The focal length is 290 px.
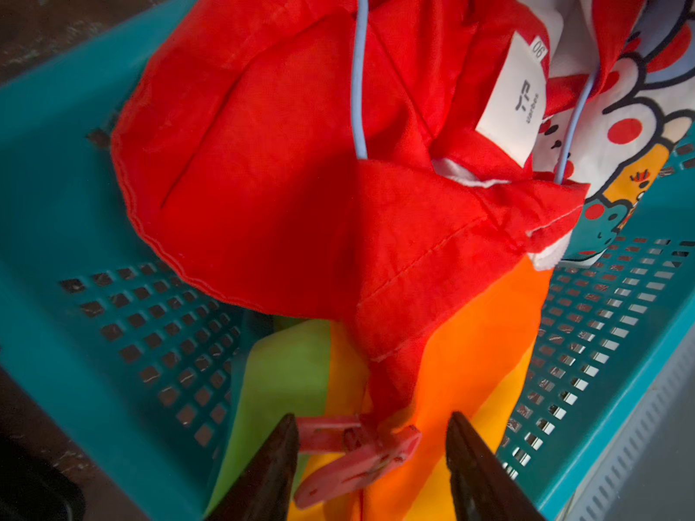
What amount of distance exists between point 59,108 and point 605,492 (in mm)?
462

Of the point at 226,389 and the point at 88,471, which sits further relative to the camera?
the point at 88,471

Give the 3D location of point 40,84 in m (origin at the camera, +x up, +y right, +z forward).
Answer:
(0.054, -0.099, 0.104)

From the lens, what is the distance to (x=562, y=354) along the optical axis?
18.1cm

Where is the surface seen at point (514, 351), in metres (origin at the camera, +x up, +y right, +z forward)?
(-0.035, 0.070, 0.116)

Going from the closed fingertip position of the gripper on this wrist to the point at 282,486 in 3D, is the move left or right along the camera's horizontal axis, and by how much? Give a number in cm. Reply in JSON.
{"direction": "left", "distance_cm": 2.5}

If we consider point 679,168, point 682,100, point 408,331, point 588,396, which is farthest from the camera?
point 679,168

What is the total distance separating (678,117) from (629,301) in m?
0.11

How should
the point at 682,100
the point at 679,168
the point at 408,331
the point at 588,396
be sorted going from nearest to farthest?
the point at 408,331 → the point at 682,100 → the point at 588,396 → the point at 679,168

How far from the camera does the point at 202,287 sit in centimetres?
13.1

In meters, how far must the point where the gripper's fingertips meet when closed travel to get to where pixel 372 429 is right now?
0.009

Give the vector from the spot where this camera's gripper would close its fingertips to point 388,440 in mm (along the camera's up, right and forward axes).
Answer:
(-8, 6, 4)

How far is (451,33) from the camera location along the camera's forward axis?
0.415 feet

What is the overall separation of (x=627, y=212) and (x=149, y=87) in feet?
0.81

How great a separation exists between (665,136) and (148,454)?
0.26 m

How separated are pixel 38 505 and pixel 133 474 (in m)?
0.13

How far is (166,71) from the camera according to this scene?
11.2cm

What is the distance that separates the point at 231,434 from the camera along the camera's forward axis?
0.11m

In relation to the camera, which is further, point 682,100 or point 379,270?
point 682,100

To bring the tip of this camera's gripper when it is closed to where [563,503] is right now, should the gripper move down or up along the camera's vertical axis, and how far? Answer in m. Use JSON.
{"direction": "down", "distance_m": 0.063}

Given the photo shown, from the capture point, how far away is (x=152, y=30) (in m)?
0.11

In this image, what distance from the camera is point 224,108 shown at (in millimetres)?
132

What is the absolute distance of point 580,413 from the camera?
0.15m

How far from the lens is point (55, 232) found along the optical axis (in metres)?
0.12

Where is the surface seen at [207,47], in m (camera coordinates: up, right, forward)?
(0.076, -0.053, 0.117)

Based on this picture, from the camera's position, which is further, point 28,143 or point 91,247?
point 91,247

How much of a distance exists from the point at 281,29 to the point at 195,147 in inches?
2.35
